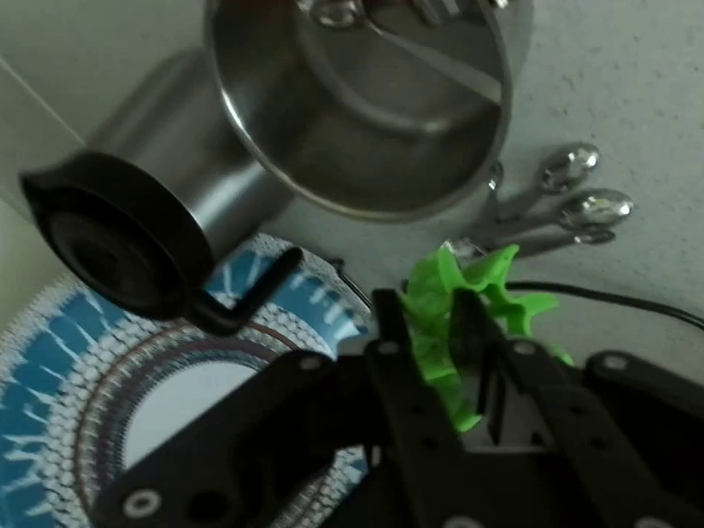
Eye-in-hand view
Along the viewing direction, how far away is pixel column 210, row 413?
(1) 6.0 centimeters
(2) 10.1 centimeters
(2) 10.1 centimeters
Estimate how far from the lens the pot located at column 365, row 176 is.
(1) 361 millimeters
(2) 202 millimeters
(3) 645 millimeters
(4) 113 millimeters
(1) 361 millimeters
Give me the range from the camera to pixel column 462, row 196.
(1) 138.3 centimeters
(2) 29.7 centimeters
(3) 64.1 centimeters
(2) 29.7 centimeters
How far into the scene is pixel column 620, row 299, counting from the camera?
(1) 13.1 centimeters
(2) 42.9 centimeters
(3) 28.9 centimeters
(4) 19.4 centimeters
(2) 42.9 centimeters
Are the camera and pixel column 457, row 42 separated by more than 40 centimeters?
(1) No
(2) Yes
(1) No
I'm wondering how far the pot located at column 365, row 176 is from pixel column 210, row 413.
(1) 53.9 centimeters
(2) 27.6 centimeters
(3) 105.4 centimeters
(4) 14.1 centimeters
(2) 27.6 centimeters
